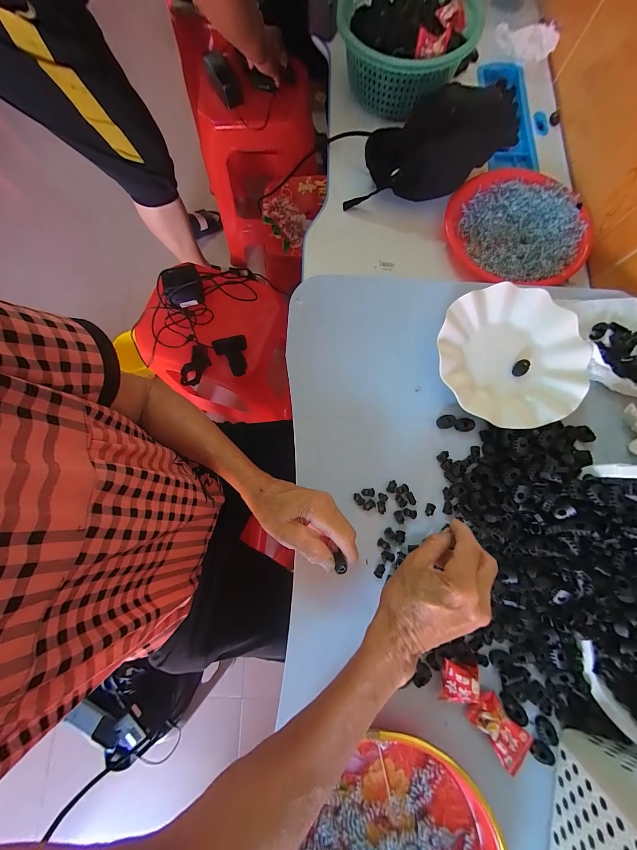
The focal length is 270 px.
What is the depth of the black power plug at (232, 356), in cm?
60.5
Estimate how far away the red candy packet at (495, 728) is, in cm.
28.1
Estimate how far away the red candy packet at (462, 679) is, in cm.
28.7
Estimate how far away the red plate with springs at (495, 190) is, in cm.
44.6
